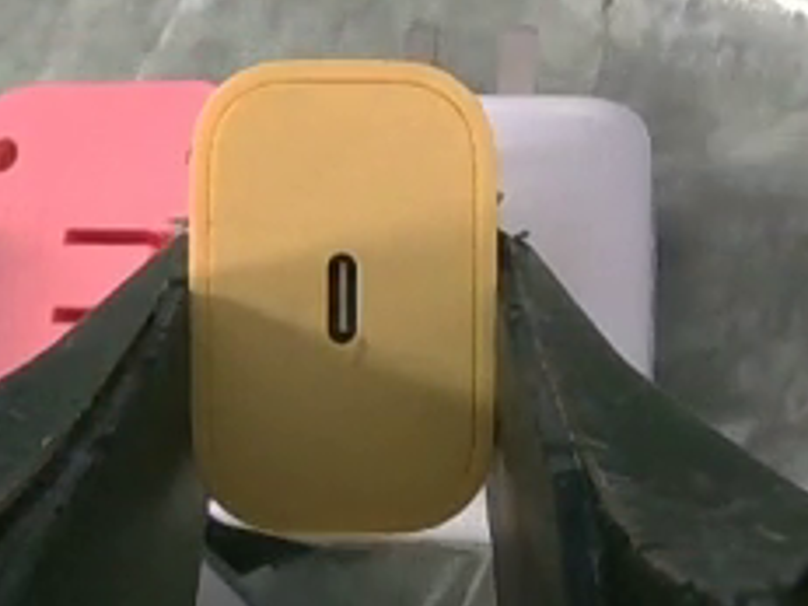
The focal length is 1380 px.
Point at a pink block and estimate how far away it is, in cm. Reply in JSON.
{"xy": [64, 176], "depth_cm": 22.2}
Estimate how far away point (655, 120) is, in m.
0.233
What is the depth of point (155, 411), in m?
0.115
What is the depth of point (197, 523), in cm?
13.5
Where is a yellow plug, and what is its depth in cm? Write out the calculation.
Pixel: (344, 176)
Edge pixels: (342, 64), (342, 534)
Size in the image = 534 − 64 = 470 px
Physical size ≈ 4.4 cm
Depth = focal length × physical size / size in the image = 1380 × 4.4 / 470 = 12.9 cm
